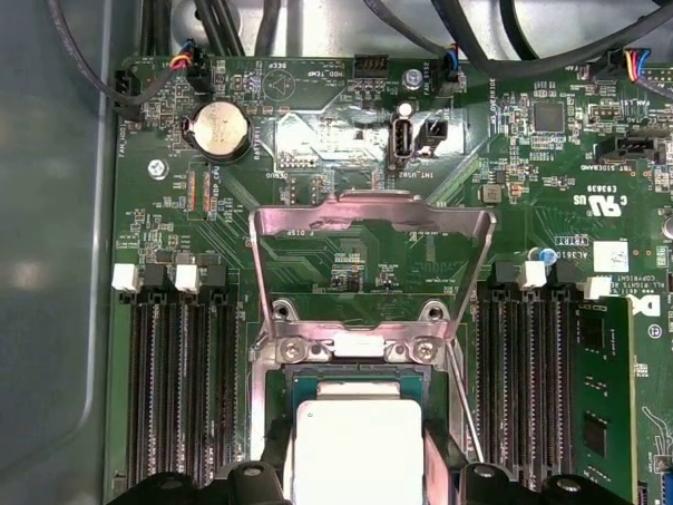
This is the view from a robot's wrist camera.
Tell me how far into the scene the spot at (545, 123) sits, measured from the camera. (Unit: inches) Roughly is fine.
7 in.
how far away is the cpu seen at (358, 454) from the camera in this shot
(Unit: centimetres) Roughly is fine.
14 cm.
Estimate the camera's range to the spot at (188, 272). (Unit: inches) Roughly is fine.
6 in.
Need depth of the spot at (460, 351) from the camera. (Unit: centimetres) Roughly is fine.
16 cm.
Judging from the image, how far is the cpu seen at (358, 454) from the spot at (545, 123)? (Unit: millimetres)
138 mm.
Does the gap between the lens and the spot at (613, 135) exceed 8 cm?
Yes.
